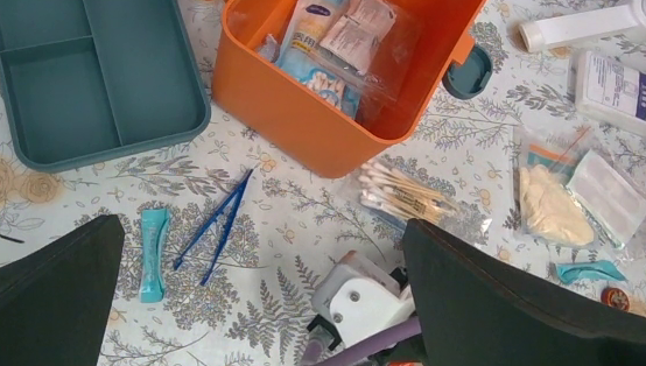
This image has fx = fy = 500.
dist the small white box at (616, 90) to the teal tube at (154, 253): 50.7 cm
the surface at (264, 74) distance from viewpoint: 34.6 cm
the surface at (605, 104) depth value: 56.0 cm
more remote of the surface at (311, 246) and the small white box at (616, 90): the small white box at (616, 90)
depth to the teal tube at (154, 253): 39.5 cm
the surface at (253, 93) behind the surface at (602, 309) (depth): 29.7 cm
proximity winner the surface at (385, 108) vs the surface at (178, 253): the surface at (178, 253)
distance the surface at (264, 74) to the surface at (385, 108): 15.9 cm
